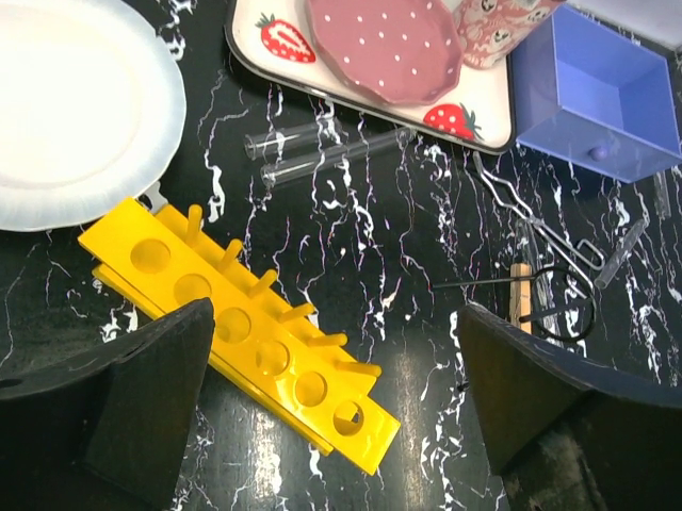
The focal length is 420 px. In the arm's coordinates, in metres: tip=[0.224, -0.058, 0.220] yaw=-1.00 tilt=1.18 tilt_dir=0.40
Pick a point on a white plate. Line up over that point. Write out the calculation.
White plate: at (93, 106)
Where the gripper would land: (263, 340)
Offset right in the picture ≈ -0.132 m
Offset up in the picture ≈ 0.182 m
Picture right, in the arm's axes = (cos(yaw), sin(yaw)) = (cos(-1.00), sin(-1.00)) = (0.540, -0.841)
Picture up, in the arm's axes = (-sin(yaw), cos(yaw)) = (0.841, 0.540)
Move = offset right * picture right + offset up * picture up = -0.132 * (0.540, -0.841) + 0.182 * (0.841, 0.540) = (0.082, 0.209) m
New position = tip + move = (0.224, -0.058) + (0.082, 0.209) = (0.306, 0.151) m
Distance to move = sqrt(0.082^2 + 0.209^2) = 0.225 m
Already lined up (within 0.02 m)? 0.225 >= 0.02, so no
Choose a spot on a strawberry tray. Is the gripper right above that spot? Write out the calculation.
Strawberry tray: at (266, 31)
Where the gripper would land: (263, 340)
Offset right in the picture ≈ 0.000 m
Offset up in the picture ≈ 0.315 m
Picture right, in the arm's axes = (cos(yaw), sin(yaw)) = (cos(-1.00), sin(-1.00)) = (0.540, -0.841)
Picture up, in the arm's axes = (-sin(yaw), cos(yaw)) = (0.841, 0.540)
Move = offset right * picture right + offset up * picture up = 0.000 * (0.540, -0.841) + 0.315 * (0.841, 0.540) = (0.265, 0.170) m
New position = tip + move = (0.224, -0.058) + (0.265, 0.170) = (0.489, 0.112) m
Distance to move = sqrt(0.265^2 + 0.170^2) = 0.315 m
Lined up (within 0.02 m)? 0.315 >= 0.02, so no
